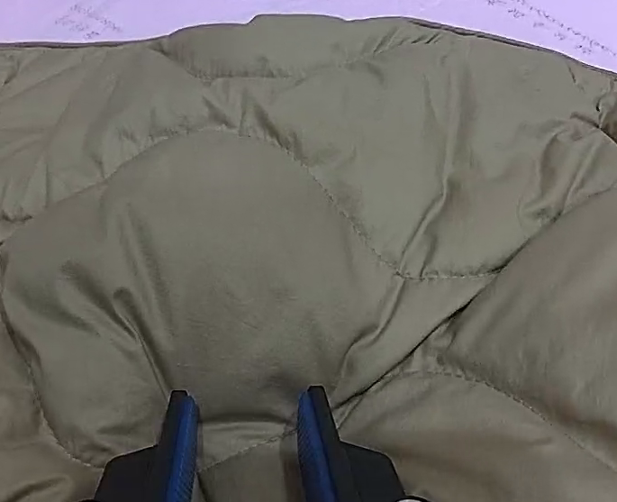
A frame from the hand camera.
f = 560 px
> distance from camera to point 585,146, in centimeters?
15.9 cm.
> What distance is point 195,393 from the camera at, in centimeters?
11.8 cm.
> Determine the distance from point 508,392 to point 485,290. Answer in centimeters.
2.7 cm.
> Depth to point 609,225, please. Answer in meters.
0.139 m.
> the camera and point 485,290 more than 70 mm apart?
Yes.
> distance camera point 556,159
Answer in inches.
6.1 in.
